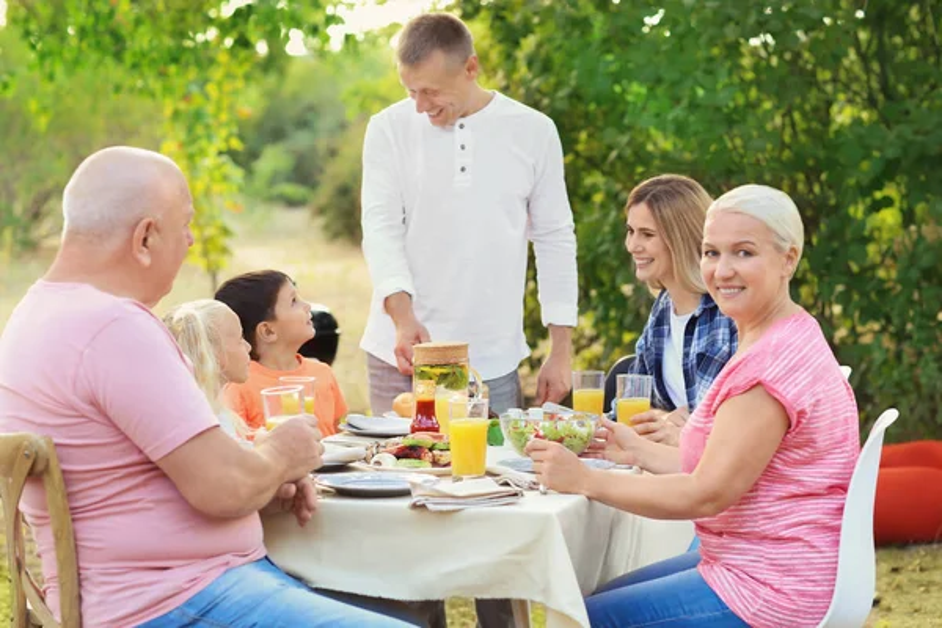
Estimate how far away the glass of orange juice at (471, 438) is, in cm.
279.7
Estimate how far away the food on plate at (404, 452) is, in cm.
302.5
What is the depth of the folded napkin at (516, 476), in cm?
276.0
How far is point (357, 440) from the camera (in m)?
3.270
